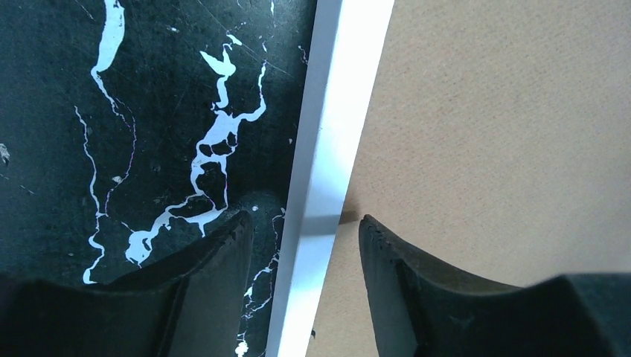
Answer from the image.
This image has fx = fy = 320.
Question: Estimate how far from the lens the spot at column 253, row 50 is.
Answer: 12.2 cm

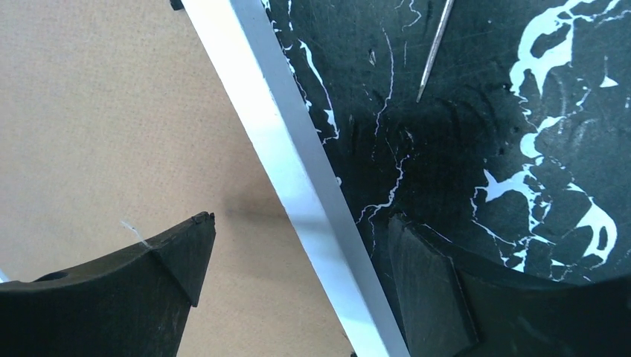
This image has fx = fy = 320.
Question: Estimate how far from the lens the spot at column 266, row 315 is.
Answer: 20.5 cm

